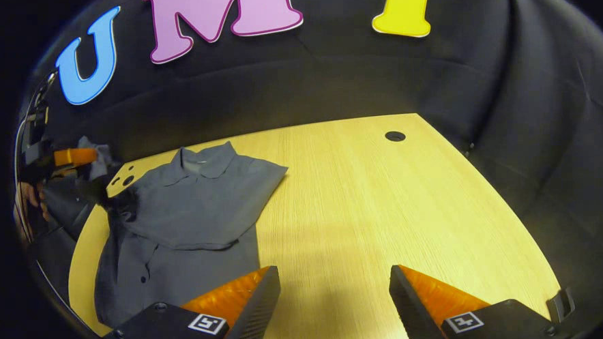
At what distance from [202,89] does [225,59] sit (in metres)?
0.113

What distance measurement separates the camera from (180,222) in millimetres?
384

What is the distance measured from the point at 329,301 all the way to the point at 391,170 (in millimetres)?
313

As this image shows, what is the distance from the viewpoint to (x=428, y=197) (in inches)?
13.73

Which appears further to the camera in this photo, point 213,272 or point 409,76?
point 409,76

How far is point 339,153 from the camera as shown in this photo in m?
0.505

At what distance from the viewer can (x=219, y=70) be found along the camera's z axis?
0.444m

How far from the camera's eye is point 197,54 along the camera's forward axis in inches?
15.52

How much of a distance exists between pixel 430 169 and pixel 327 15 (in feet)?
1.443

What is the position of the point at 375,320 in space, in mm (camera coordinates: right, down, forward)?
(85, 217, 201)

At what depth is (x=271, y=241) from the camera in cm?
33.5

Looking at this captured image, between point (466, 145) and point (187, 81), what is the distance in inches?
33.36

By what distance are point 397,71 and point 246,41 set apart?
0.378m

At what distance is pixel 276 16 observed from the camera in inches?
13.50

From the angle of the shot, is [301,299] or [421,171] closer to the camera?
[301,299]

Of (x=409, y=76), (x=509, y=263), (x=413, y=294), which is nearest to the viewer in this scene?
(x=413, y=294)

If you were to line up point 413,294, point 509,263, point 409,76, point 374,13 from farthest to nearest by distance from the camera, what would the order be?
point 409,76 → point 374,13 → point 509,263 → point 413,294

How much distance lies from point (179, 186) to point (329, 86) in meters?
0.475

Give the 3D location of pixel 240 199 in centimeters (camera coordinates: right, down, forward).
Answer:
(-11.7, 6.3, 39.9)

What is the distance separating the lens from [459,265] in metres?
0.230

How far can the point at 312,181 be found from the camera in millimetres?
442

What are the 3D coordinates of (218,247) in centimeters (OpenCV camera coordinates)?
(-13.5, 13.7, 30.8)

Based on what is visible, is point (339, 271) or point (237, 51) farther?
point (237, 51)
